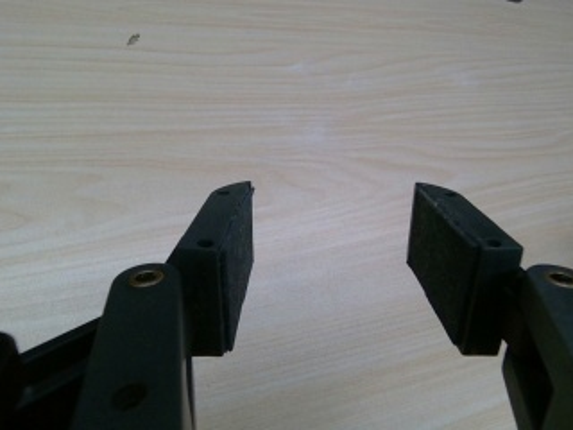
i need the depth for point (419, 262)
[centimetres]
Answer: approx. 10.8 centimetres
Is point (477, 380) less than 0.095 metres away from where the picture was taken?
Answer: no
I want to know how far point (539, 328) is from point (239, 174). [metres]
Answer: approx. 0.179 metres
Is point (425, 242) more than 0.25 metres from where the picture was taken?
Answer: no
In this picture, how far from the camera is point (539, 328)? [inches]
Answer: approx. 2.5 inches
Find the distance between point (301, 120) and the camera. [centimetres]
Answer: approx. 26.0 centimetres
